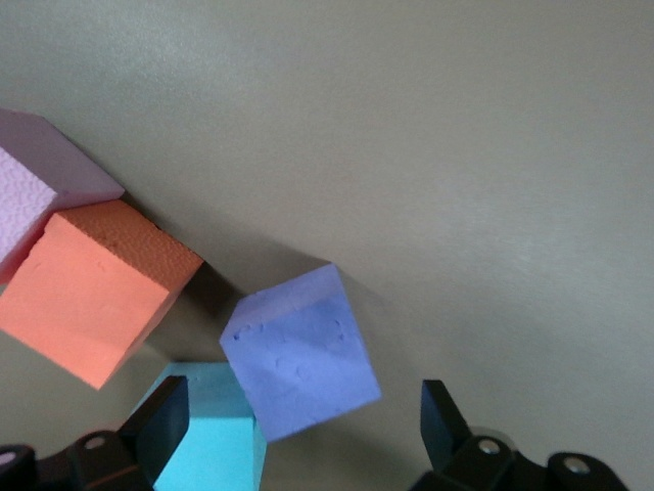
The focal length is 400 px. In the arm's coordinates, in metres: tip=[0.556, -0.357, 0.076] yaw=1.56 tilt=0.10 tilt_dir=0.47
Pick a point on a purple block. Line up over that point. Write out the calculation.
Purple block: pixel (301, 350)
Going straight down, the gripper lands at: (306, 371)
Gap right in the image ≈ -0.001 m
Gap up in the image ≈ 0.011 m
Image right, in the arm's axes = (cos(yaw), sin(yaw)) = (cos(1.56), sin(1.56)) = (0.011, 1.000)
Image up, in the arm's axes = (-sin(yaw), cos(yaw)) = (-1.000, 0.011)
Move = gap right · image right + gap up · image up = -0.001 · (0.011, 1.000) + 0.011 · (-1.000, 0.011) = (-0.011, -0.001) m
New position = tip + move = (0.556, -0.357) + (-0.011, -0.001) = (0.545, -0.358) m
Distance to move = √((-0.011)² + (-0.001)²) = 0.011 m
Already lined up (within 0.02 m)? 0.011 < 0.02, so yes
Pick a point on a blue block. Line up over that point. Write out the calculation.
Blue block: pixel (203, 435)
Going straight down, the gripper lands at: (306, 371)
Gap right in the image ≈ -0.051 m
Gap up in the image ≈ -0.034 m
Image right, in the arm's axes = (cos(yaw), sin(yaw)) = (cos(1.56), sin(1.56)) = (0.011, 1.000)
Image up, in the arm's axes = (-sin(yaw), cos(yaw)) = (-1.000, 0.011)
Move = gap right · image right + gap up · image up = -0.051 · (0.011, 1.000) + (-0.034) · (-1.000, 0.011) = (0.033, -0.051) m
New position = tip + move = (0.556, -0.357) + (0.033, -0.051) = (0.589, -0.408) m
Distance to move = √(0.033² + (-0.051)²) = 0.061 m
Already lined up (within 0.02 m)? 0.061 ≥ 0.02, so no
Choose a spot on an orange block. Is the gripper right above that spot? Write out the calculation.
Orange block: pixel (88, 302)
Going straight down, the gripper lands at: (306, 371)
Gap right in the image ≈ -0.097 m
Gap up in the image ≈ 0.037 m
Image right, in the arm's axes = (cos(yaw), sin(yaw)) = (cos(1.56), sin(1.56)) = (0.011, 1.000)
Image up, in the arm's axes = (-sin(yaw), cos(yaw)) = (-1.000, 0.011)
Move = gap right · image right + gap up · image up = -0.097 · (0.011, 1.000) + 0.037 · (-1.000, 0.011) = (-0.038, -0.097) m
New position = tip + move = (0.556, -0.357) + (-0.038, -0.097) = (0.518, -0.454) m
Distance to move = √((-0.038)² + (-0.097)²) = 0.104 m
Lined up (within 0.02 m)? 0.104 ≥ 0.02, so no
